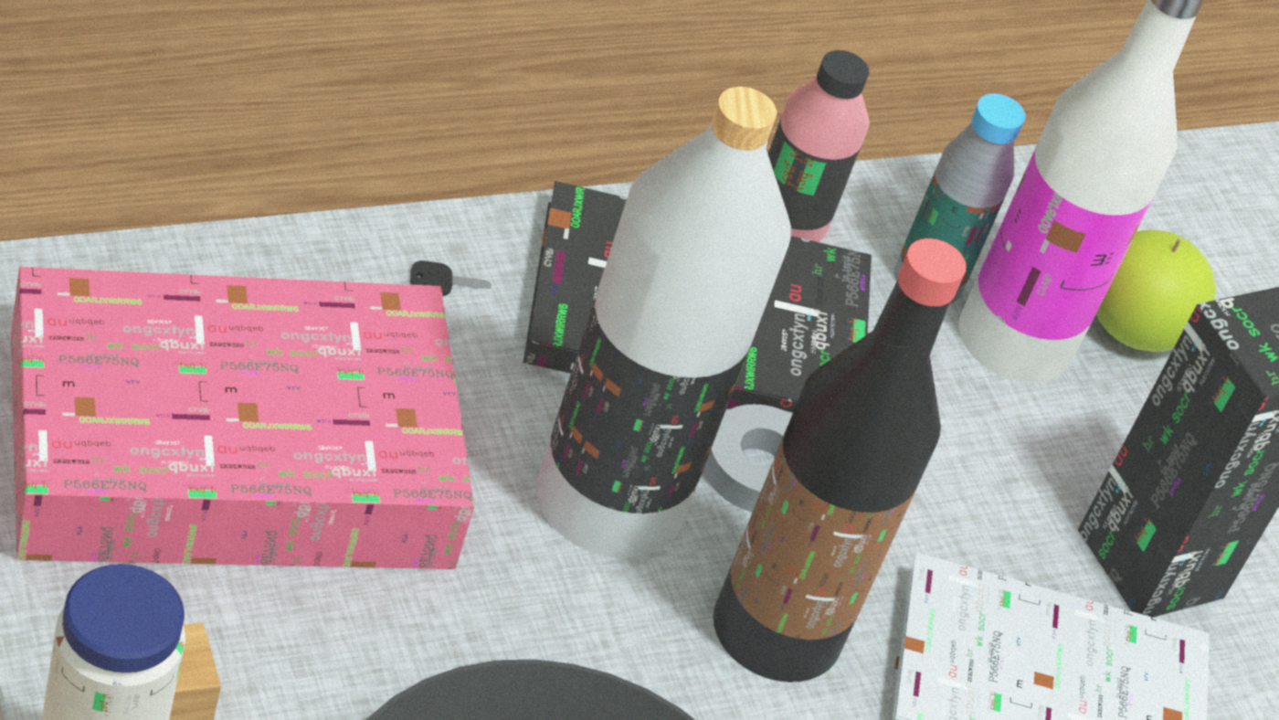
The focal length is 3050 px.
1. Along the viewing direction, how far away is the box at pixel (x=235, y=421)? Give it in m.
1.66
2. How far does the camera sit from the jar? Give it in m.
1.42
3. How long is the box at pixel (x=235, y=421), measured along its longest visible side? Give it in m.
0.24
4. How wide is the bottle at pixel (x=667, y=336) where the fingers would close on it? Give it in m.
0.09
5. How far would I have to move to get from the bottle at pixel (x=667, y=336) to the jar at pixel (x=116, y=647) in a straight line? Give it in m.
0.35
